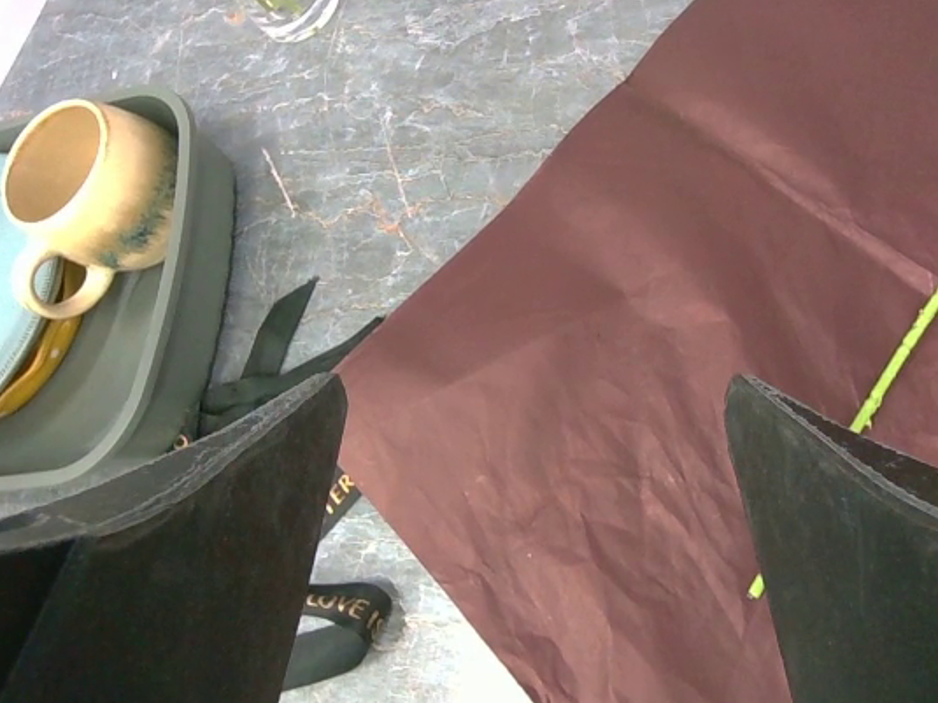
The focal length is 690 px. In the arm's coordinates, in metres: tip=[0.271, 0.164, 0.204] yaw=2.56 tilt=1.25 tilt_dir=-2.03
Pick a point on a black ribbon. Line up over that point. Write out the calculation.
Black ribbon: pixel (325, 653)
Spot straight below the gripper: (680, 477)
Gap right in the image ≈ -0.181 m
Gap up in the image ≈ -0.080 m
Image right, in the arm's axes = (cos(yaw), sin(yaw)) = (cos(2.56), sin(2.56)) = (-0.836, 0.549)
Image up, in the arm's axes = (-sin(yaw), cos(yaw)) = (-0.549, -0.836)
Move = gap right × image right + gap up × image up = -0.181 × (-0.836, 0.549) + (-0.080) × (-0.549, -0.836) = (0.195, -0.032) m
Goal = tip + move = (0.271, 0.164) + (0.195, -0.032) = (0.466, 0.132) m
Length of the move = √(0.195² + (-0.032)²) = 0.198 m
Lined up to begin with (within 0.02 m)? 0.198 ≥ 0.02, so no
